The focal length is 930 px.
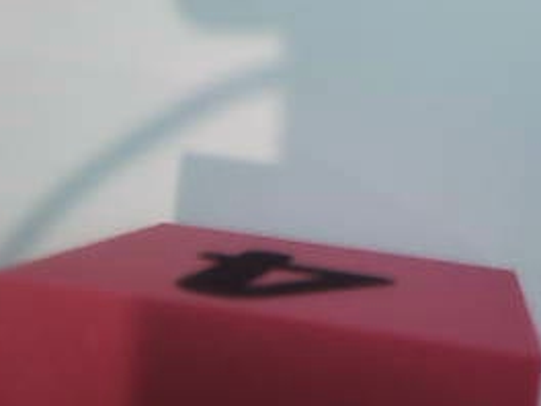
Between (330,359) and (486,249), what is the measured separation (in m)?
0.06

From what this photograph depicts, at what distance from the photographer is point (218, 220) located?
0.14 m

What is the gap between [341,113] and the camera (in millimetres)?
135

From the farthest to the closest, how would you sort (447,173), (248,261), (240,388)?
(447,173)
(248,261)
(240,388)

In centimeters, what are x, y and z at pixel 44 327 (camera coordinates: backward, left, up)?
(-8.5, 2.0, -1.1)

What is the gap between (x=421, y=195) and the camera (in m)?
0.13

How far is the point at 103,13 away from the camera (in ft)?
0.47

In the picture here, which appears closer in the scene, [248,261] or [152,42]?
[248,261]

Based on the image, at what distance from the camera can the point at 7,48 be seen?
0.481ft

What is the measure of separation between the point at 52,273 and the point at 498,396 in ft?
0.14

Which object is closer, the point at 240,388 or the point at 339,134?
the point at 240,388

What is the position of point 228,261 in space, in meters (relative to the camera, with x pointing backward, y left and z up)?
(-0.109, 0.005, -0.007)

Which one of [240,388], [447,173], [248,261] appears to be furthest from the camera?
[447,173]

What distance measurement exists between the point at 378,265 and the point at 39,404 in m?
0.05

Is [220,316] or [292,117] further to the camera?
[292,117]

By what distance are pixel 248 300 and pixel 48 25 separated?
0.08m

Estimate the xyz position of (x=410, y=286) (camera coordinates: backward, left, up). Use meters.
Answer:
(-0.106, -0.016, -0.010)

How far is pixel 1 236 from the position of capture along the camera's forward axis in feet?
0.49

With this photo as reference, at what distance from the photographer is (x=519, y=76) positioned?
5.04 inches

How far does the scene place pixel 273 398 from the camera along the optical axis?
8.0cm

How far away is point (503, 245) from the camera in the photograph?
0.13 m

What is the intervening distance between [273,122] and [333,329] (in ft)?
0.20
